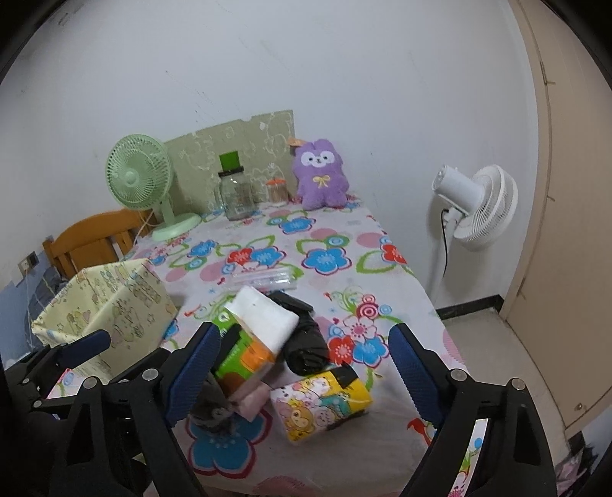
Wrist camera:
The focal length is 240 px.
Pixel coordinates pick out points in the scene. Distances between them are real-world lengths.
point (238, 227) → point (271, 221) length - 8.4cm
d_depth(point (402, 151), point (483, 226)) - 16.6cm
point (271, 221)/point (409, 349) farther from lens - point (271, 221)
